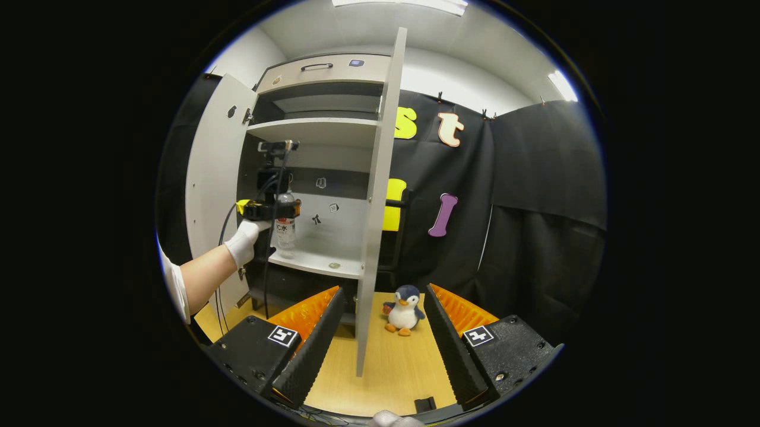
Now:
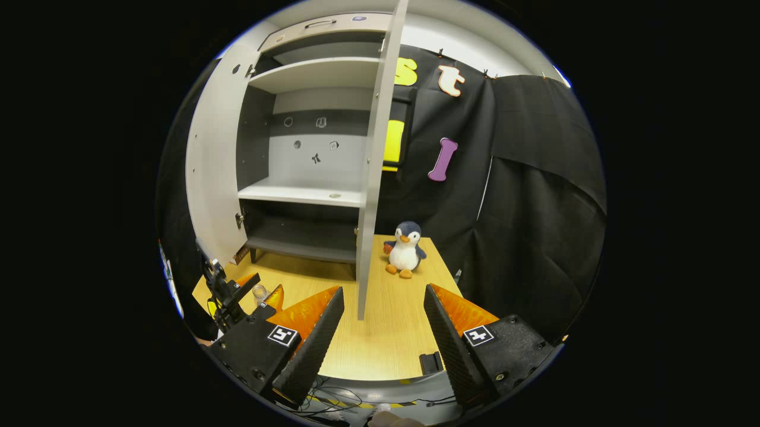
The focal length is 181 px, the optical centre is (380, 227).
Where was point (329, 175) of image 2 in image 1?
[329, 243]
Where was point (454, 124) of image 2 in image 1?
[454, 177]
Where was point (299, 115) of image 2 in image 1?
[299, 173]
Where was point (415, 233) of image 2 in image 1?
[414, 297]
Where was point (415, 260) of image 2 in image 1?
[413, 320]
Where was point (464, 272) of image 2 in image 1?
hidden
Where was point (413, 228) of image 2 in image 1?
[412, 291]
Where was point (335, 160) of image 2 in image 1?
[335, 225]
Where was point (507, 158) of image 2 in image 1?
[507, 205]
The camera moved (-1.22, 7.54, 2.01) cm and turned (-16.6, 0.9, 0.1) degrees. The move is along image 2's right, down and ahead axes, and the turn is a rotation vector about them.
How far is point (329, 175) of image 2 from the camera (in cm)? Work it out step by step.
In image 1: (329, 243)
Lens distortion: too large to triangulate
Estimated depth ≈ 58.8 cm
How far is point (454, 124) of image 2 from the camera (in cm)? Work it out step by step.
In image 1: (454, 177)
Lens distortion: too large to triangulate
Estimated depth ≈ 76.5 cm
